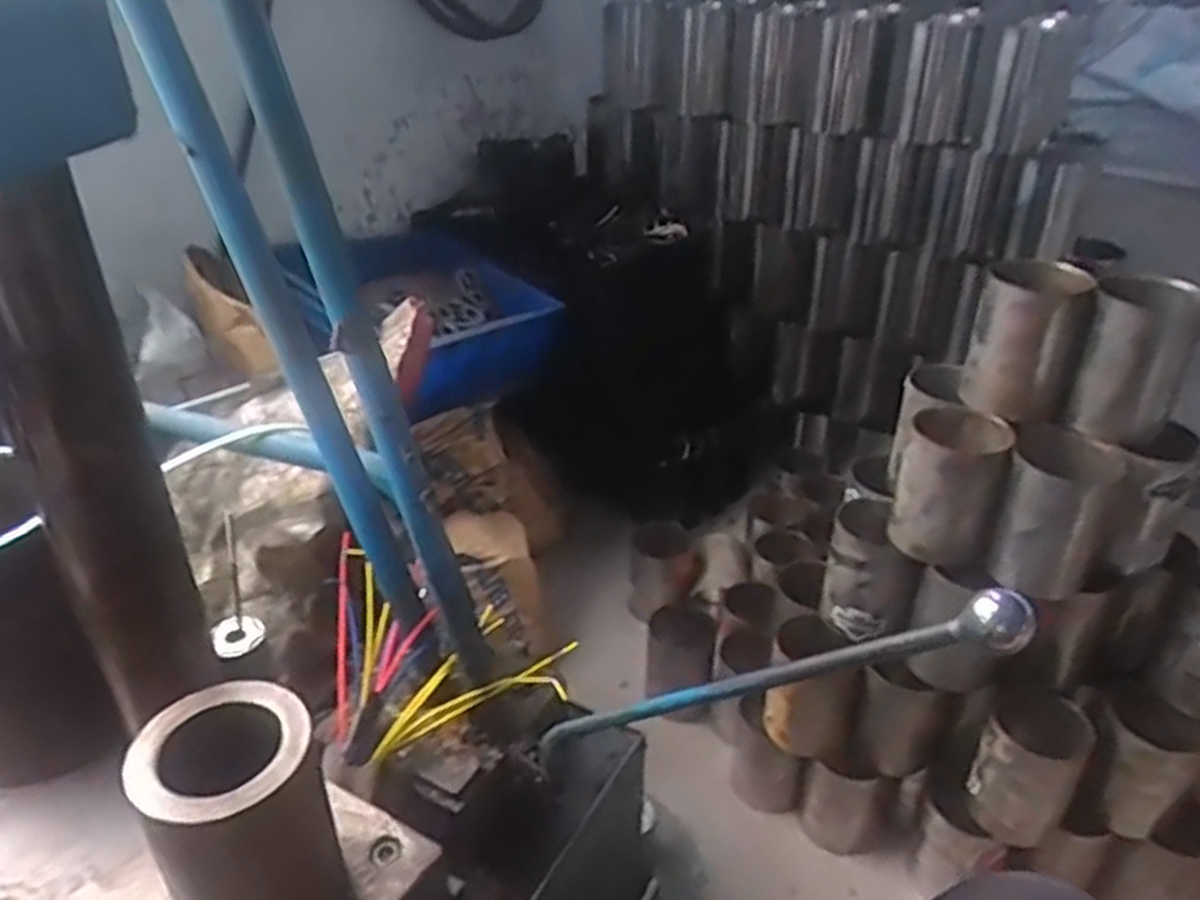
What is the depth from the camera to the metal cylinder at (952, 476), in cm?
87.9
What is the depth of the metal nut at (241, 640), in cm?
61.0
